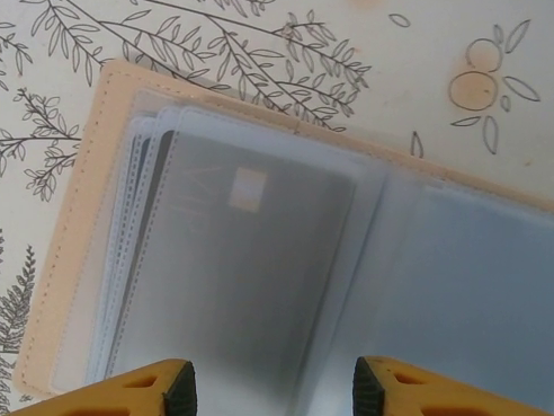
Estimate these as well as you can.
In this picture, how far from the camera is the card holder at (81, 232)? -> I'd estimate 13.6 cm.
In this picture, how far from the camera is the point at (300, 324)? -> I'd estimate 12.4 cm.
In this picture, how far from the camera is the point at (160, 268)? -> I'd estimate 12.6 cm.
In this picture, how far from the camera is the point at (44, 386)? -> I'd estimate 13.9 cm.
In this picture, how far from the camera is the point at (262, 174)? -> I'd estimate 11.8 cm.
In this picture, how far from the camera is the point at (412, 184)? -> I'd estimate 12.2 cm.
